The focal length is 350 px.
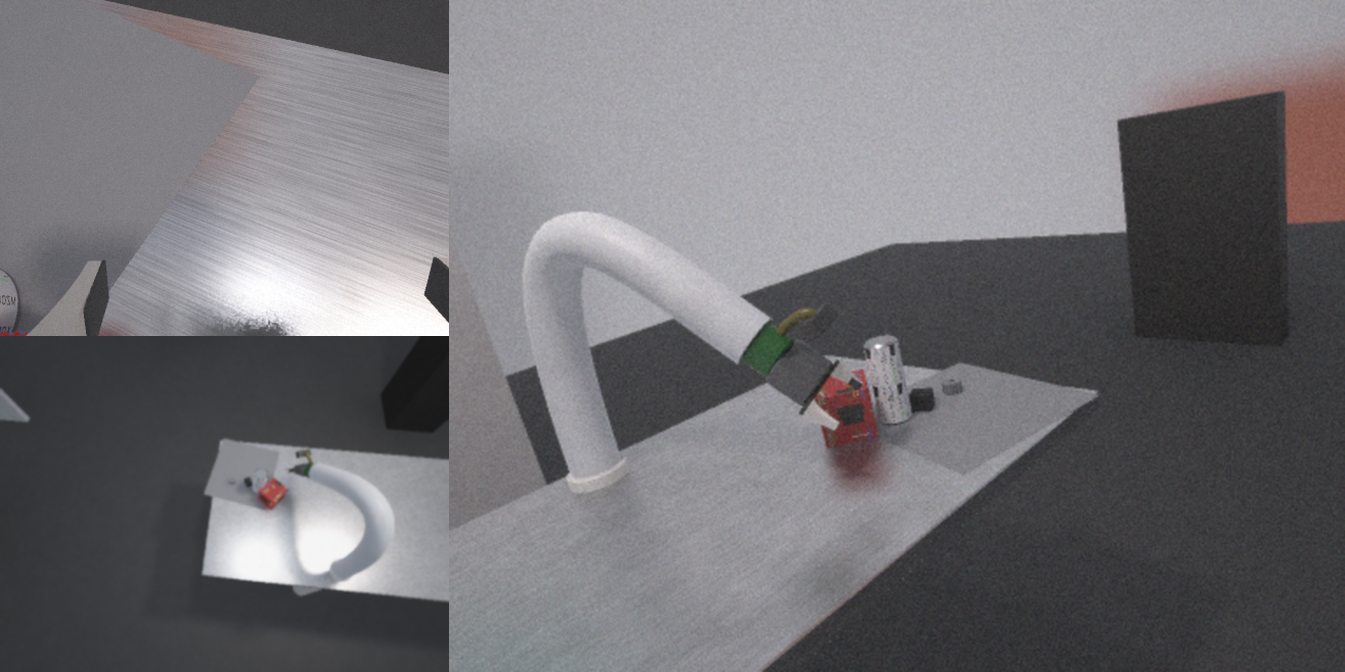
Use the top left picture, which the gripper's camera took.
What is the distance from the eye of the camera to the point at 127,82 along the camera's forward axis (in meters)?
0.253

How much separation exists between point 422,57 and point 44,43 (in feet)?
3.257

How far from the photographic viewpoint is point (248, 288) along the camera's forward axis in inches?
7.63

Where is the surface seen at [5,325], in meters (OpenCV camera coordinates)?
(-0.116, 0.083, 0.182)

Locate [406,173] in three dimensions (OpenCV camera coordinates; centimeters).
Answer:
(10.4, 0.3, 21.3)

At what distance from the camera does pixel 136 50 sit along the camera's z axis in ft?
0.867

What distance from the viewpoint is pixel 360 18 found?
1.046 metres

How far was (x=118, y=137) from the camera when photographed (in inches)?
9.26

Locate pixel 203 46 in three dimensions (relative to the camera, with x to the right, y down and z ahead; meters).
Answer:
(-0.016, -0.092, 0.261)

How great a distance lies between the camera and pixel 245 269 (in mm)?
197

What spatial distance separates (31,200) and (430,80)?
26.8 cm

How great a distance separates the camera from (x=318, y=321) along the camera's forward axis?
0.610ft

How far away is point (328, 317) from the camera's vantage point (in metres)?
0.186

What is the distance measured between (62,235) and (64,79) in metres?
0.122

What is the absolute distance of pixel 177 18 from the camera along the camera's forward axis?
0.275 m
